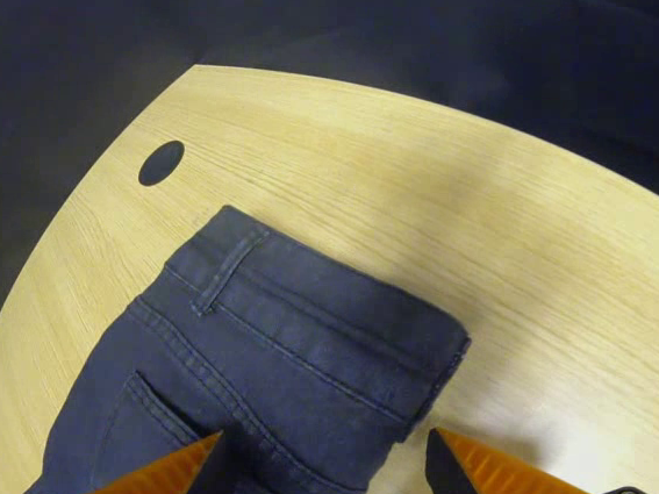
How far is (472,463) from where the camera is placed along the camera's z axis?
104mm

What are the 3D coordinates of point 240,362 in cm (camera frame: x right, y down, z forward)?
(-4.8, 6.9, 18.5)

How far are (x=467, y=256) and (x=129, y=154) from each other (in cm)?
36.0

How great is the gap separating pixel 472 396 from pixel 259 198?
19.8 cm

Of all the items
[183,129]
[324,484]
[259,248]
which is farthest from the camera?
[183,129]

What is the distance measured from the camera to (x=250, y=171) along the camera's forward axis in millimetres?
277

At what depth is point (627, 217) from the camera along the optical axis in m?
0.17

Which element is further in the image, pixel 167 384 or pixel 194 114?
pixel 194 114

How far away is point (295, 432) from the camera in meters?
0.16

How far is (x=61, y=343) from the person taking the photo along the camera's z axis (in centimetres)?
26.3

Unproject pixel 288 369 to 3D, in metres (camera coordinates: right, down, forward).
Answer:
(-0.020, 0.069, 0.177)

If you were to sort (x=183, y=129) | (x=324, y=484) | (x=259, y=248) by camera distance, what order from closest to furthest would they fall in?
(x=324, y=484), (x=259, y=248), (x=183, y=129)

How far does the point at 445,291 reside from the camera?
189 mm

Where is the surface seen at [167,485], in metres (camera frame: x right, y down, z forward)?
(-0.055, 0.089, 0.092)

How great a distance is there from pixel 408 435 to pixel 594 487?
10.9cm

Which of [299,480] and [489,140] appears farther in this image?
[489,140]

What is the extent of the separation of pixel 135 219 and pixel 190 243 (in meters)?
0.10

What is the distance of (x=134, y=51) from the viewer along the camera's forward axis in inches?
13.58

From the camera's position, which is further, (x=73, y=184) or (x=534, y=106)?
(x=73, y=184)

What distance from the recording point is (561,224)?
0.613 feet

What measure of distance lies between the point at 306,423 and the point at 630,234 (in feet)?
0.72

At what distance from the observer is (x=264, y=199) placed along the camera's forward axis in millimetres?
257

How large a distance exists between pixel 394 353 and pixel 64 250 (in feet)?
1.15
